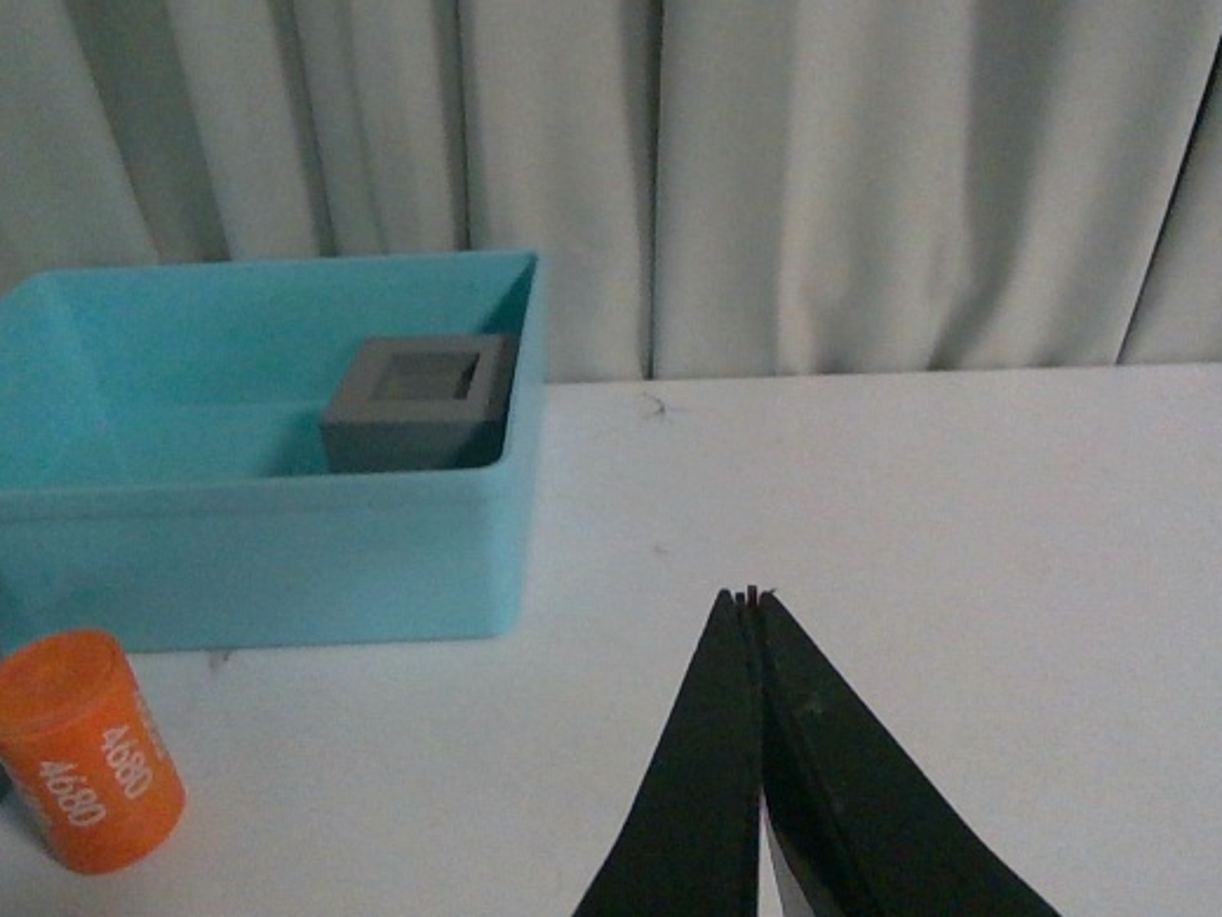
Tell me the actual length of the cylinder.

about 92 mm

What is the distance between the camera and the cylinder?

about 316 mm

